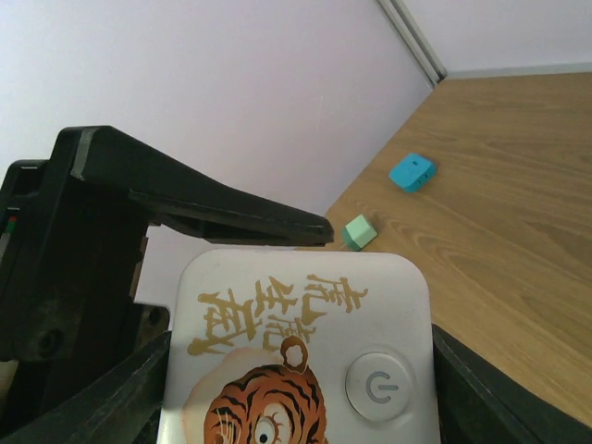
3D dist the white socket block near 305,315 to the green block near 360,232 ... 18.2 inches
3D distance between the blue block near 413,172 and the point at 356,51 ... 10.8 inches
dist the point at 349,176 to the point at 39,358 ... 26.5 inches
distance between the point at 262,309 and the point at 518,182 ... 17.2 inches
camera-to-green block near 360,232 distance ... 20.9 inches
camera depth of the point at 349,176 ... 28.9 inches
